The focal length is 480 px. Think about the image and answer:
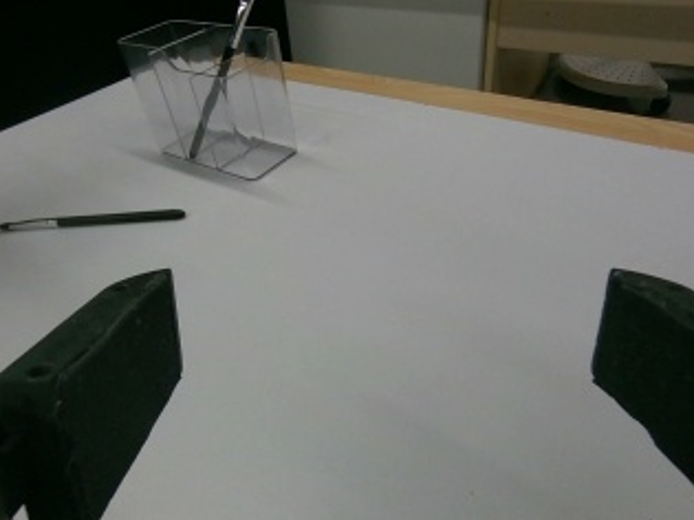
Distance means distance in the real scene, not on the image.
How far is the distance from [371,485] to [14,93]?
3.617 feet

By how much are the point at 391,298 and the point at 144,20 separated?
3.806 ft

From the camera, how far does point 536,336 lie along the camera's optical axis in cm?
24.2

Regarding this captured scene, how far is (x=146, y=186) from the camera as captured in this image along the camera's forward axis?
0.401 meters

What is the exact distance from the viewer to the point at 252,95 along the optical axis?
358 mm

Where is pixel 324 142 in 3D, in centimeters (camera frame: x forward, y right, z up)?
(42.8, -2.0, 10.5)

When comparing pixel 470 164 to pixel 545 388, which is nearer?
pixel 545 388

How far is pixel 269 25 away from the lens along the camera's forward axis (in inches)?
58.80

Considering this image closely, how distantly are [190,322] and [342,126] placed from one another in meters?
0.254

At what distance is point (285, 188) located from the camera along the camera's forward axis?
376 mm

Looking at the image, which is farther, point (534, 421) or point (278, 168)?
point (278, 168)

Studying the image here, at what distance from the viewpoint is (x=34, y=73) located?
0.969 metres

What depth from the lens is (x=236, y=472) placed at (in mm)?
204

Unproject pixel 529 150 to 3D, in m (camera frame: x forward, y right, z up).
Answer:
(0.380, 0.145, 0.087)

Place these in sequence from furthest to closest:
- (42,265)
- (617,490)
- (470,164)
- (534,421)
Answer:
(470,164) → (42,265) → (534,421) → (617,490)

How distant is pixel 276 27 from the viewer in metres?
1.532

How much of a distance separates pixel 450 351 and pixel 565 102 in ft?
6.020

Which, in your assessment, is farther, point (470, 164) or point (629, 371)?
point (470, 164)

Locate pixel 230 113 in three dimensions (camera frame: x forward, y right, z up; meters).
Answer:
(0.353, -0.086, 0.108)

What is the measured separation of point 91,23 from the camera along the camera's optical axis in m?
1.032

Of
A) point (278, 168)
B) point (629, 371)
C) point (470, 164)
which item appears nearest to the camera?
point (629, 371)

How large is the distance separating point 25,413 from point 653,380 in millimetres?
98

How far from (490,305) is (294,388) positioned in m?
0.114
